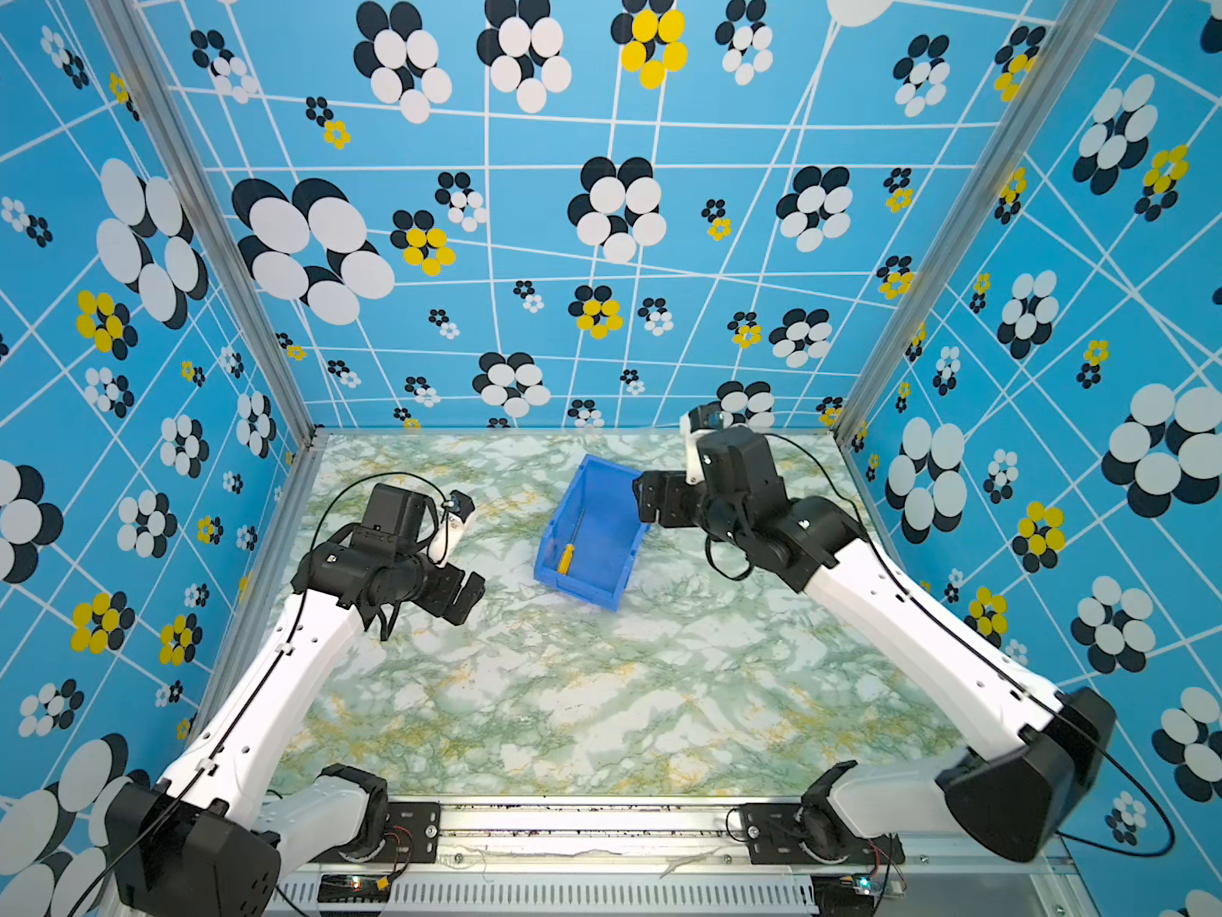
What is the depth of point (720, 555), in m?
1.035
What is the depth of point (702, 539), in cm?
105.3
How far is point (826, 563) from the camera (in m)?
0.491
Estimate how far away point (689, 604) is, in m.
0.967
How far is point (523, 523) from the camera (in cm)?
107.5
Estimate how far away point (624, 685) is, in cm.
88.0
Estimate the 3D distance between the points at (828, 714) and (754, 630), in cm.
15.7
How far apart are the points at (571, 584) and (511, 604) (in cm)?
11.6
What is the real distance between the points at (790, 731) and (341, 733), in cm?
66.7
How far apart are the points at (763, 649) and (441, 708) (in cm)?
52.2
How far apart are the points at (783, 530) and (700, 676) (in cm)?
46.1
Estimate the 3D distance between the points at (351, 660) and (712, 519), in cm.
62.9
